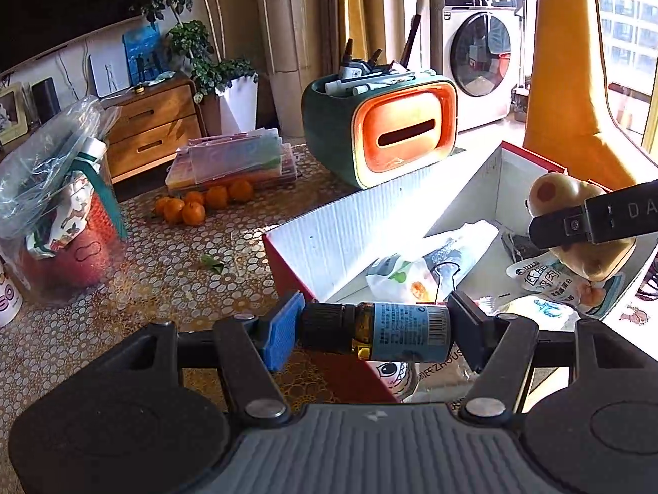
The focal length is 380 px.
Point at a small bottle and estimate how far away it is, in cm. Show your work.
Pixel: (373, 332)
Endpoints: (373, 360), (375, 302)
Apparent span = √((375 - 373)² + (360 - 302)²) = 58 px
Real span ≈ 2.0 cm
Depth = focal length · real span / apparent span = 380 · 2.0 / 58 = 13.1 cm
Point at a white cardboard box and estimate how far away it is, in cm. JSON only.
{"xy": [322, 253], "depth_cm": 32.0}
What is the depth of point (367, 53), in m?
1.605
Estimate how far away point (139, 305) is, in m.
0.354
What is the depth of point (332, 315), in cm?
12.9
